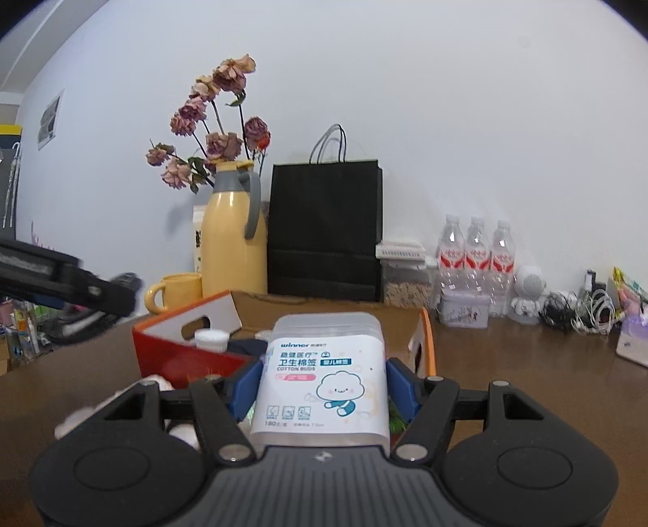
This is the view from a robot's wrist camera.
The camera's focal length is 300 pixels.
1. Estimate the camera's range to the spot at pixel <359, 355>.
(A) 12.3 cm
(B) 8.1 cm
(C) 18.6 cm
(A)
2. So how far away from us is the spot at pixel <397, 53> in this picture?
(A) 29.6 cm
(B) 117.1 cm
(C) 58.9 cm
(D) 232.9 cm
(C)
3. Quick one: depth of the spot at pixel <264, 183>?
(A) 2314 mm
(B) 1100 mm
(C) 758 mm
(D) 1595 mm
(C)
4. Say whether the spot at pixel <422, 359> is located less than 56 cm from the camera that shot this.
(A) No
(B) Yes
(B)
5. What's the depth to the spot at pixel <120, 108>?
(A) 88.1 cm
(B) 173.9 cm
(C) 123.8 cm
(A)
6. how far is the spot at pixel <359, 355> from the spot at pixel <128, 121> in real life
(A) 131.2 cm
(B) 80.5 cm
(A)
